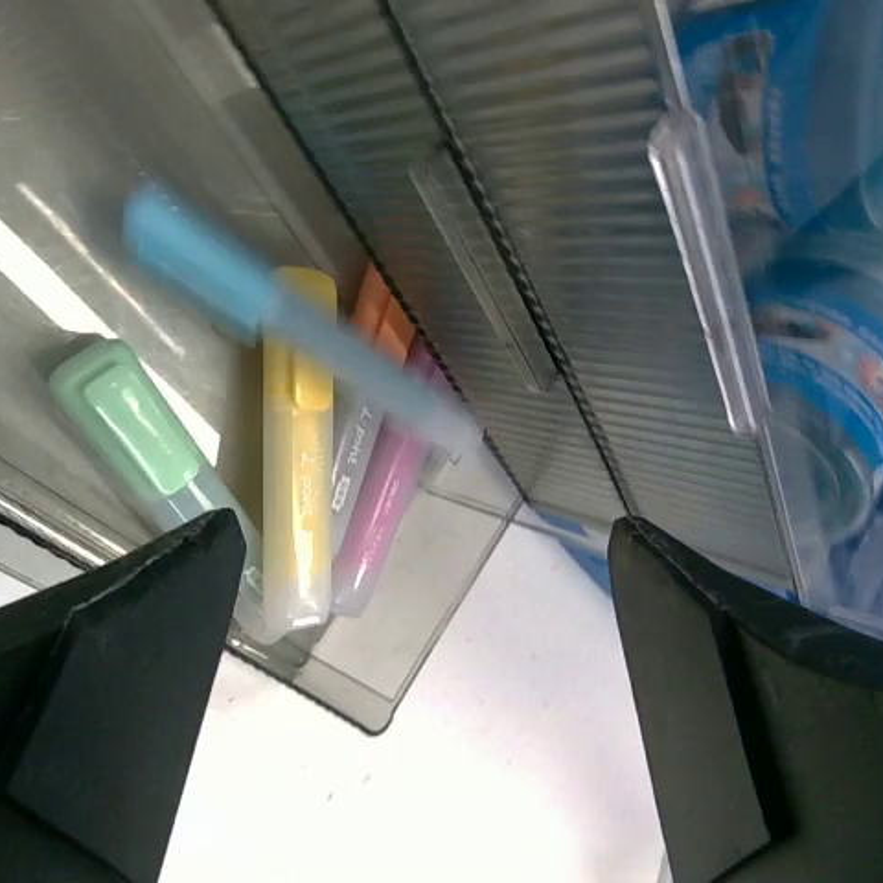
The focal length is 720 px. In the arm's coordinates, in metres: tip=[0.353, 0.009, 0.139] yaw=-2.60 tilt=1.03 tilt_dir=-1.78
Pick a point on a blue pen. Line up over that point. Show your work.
Blue pen: pixel (269, 313)
Spot straight below the gripper: (187, 461)
Gap right in the picture ≈ 0.022 m
Gap up in the picture ≈ 0.042 m
Picture right, in the arm's axes = (cos(yaw), sin(yaw)) = (cos(-2.60), sin(-2.60)) = (-0.857, -0.516)
Picture up, in the arm's axes = (-sin(yaw), cos(yaw)) = (0.516, -0.857)
Move = gap right * picture right + gap up * picture up = 0.022 * (-0.857, -0.516) + 0.042 * (0.516, -0.857) = (0.003, -0.047) m
Target = tip + move = (0.353, 0.009) + (0.003, -0.047) = (0.356, -0.038) m
Length of the move = sqrt(0.003^2 + (-0.047)^2) = 0.047 m
Lined up already (within 0.02 m)? 0.047 >= 0.02, so no
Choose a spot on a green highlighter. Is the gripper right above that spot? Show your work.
Green highlighter: pixel (131, 427)
Spot straight below the gripper: (187, 461)
Gap right in the picture ≈ -0.015 m
Gap up in the picture ≈ 0.012 m
Picture right, in the arm's axes = (cos(yaw), sin(yaw)) = (cos(-2.60), sin(-2.60)) = (-0.857, -0.516)
Picture up, in the arm's axes = (-sin(yaw), cos(yaw)) = (0.516, -0.857)
Move = gap right * picture right + gap up * picture up = -0.015 * (-0.857, -0.516) + 0.012 * (0.516, -0.857) = (0.019, -0.003) m
Target = tip + move = (0.353, 0.009) + (0.019, -0.003) = (0.372, 0.006) m
Length of the move = sqrt(0.019^2 + (-0.003)^2) = 0.019 m
Lined up (within 0.02 m)? 0.019 < 0.02, so yes
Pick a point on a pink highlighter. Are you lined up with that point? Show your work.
Pink highlighter: pixel (374, 532)
Spot straight below the gripper: (187, 461)
Gap right in the picture ≈ 0.074 m
Gap up in the picture ≈ -0.041 m
Picture right, in the arm's axes = (cos(yaw), sin(yaw)) = (cos(-2.60), sin(-2.60)) = (-0.857, -0.516)
Picture up, in the arm's axes = (-sin(yaw), cos(yaw)) = (0.516, -0.857)
Move = gap right * picture right + gap up * picture up = 0.074 * (-0.857, -0.516) + (-0.041) * (0.516, -0.857) = (-0.085, -0.003) m
Target = tip + move = (0.353, 0.009) + (-0.085, -0.003) = (0.268, 0.006) m
Length of the move = sqrt((-0.085)^2 + (-0.003)^2) = 0.085 m
Lined up (within 0.02 m)? 0.085 >= 0.02, so no
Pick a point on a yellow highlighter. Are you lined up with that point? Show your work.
Yellow highlighter: pixel (302, 460)
Spot straight below the gripper: (187, 461)
Gap right in the picture ≈ 0.035 m
Gap up in the picture ≈ -0.005 m
Picture right, in the arm's axes = (cos(yaw), sin(yaw)) = (cos(-2.60), sin(-2.60)) = (-0.857, -0.516)
Picture up, in the arm's axes = (-sin(yaw), cos(yaw)) = (0.516, -0.857)
Move = gap right * picture right + gap up * picture up = 0.035 * (-0.857, -0.516) + (-0.005) * (0.516, -0.857) = (-0.033, -0.014) m
Target = tip + move = (0.353, 0.009) + (-0.033, -0.014) = (0.320, -0.005) m
Length of the move = sqrt((-0.033)^2 + (-0.014)^2) = 0.036 m
Lined up (within 0.02 m)? 0.036 >= 0.02, so no
